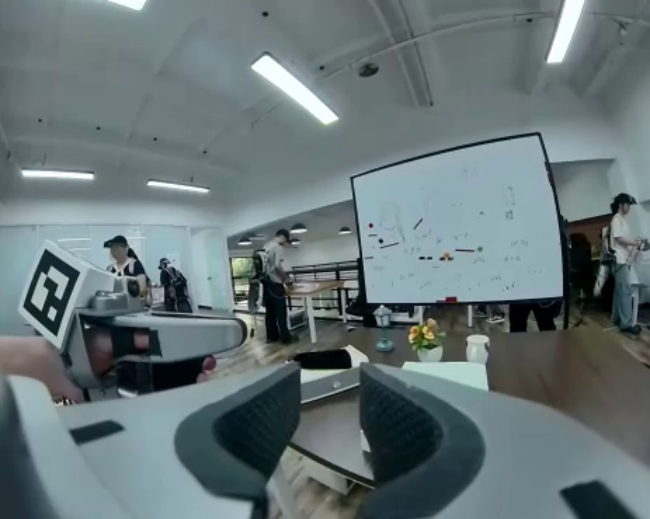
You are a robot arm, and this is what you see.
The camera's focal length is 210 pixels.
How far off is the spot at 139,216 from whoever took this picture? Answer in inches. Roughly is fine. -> Roughly 145 inches from the viewpoint.
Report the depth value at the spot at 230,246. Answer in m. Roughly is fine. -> 5.68 meters, roughly.
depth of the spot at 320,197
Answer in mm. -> It's about 3834 millimeters away.
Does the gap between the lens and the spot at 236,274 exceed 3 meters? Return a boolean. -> True
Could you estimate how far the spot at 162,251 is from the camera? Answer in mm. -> Close to 4132 millimeters.
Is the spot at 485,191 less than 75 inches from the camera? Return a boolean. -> True
